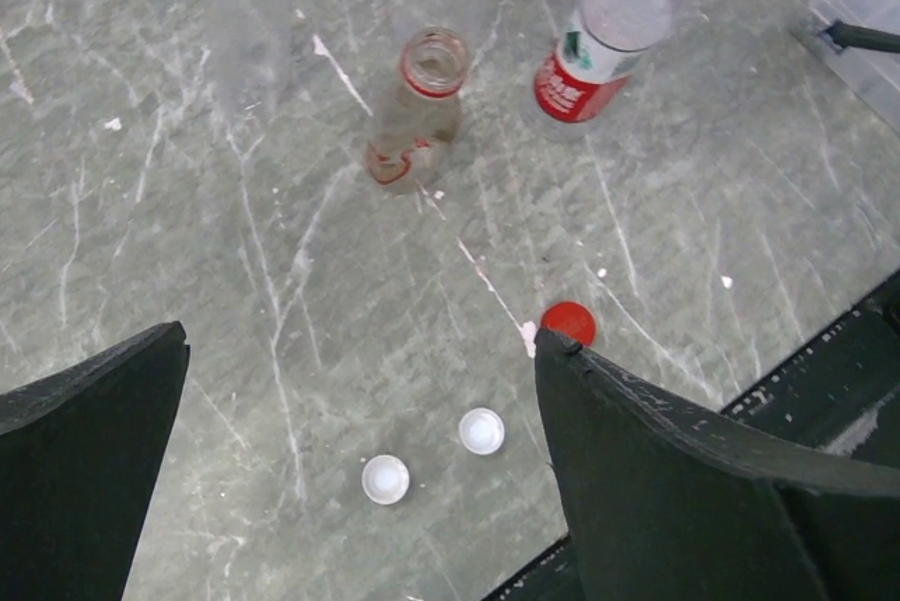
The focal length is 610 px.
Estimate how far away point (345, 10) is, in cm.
52.4
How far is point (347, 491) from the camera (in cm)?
40.6
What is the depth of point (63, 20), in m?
0.489
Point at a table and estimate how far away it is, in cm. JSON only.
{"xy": [3, 209], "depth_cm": 43.6}
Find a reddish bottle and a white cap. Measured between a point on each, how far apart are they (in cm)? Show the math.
Reddish bottle: at (416, 112), depth: about 37.9 cm
White cap: at (385, 479), depth: about 40.1 cm
Gap across the image: about 23.8 cm
Depth gap = 40.1 - 37.9 = 2.2 cm
Total distance = sqrt(gap across the image^2 + depth gap^2) = sqrt(23.8^2 + 2.2^2) = 23.9 cm
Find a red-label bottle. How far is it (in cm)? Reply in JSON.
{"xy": [601, 55], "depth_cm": 40.2}
